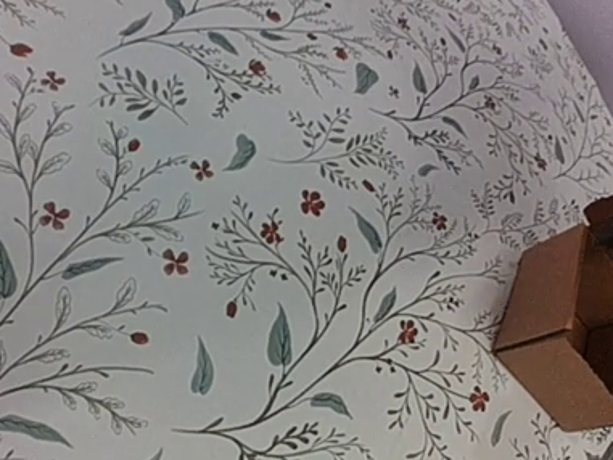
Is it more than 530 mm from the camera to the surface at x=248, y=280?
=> no
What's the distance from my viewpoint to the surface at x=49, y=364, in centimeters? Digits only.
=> 21.1
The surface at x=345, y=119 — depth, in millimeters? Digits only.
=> 358
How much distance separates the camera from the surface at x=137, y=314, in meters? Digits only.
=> 0.240
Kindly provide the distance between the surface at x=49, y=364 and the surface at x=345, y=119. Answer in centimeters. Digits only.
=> 23.8
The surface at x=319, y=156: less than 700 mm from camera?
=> yes
